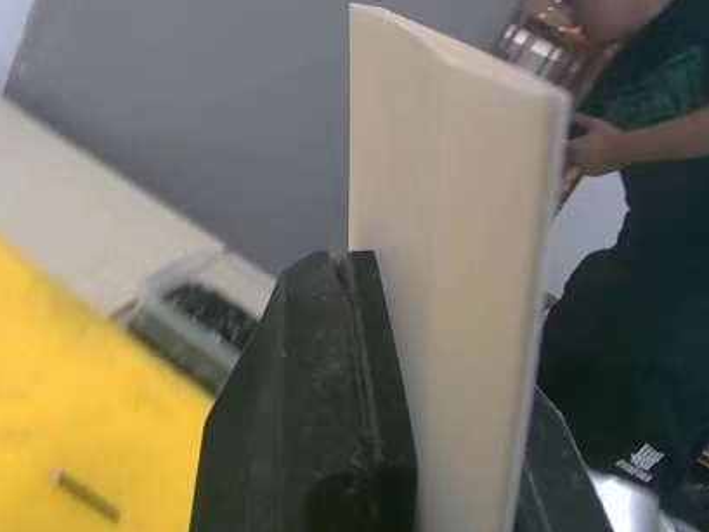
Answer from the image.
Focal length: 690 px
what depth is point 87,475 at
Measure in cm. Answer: 38.6 centimeters
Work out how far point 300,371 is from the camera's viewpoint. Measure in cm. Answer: 6.5 centimeters
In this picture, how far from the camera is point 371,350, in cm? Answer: 6.8 centimeters
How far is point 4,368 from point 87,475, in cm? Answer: 9.4 centimeters
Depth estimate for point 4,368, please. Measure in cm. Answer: 41.9 centimeters
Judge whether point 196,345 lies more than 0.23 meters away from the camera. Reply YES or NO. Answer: YES
